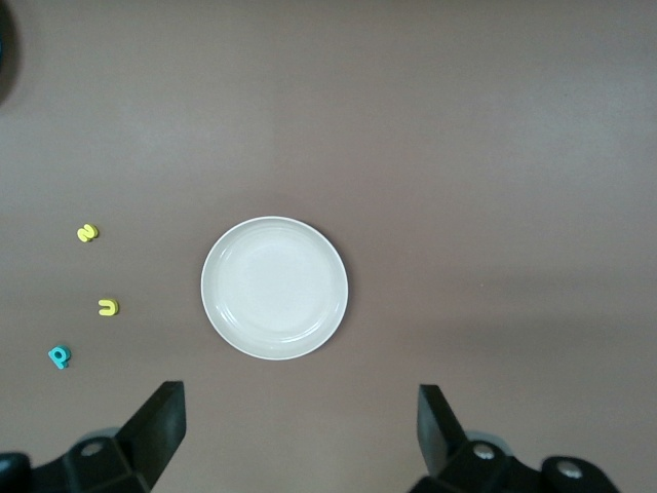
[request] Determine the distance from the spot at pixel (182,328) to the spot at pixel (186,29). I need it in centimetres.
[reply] roughly 41 cm
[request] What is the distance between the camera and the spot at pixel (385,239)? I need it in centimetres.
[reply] roughly 54 cm
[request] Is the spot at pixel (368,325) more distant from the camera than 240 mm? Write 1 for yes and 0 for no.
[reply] 1
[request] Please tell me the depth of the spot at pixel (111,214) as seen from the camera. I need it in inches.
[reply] roughly 22 in
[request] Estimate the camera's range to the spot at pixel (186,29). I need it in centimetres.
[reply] roughly 51 cm
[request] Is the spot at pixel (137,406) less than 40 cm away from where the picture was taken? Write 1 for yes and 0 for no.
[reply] 0
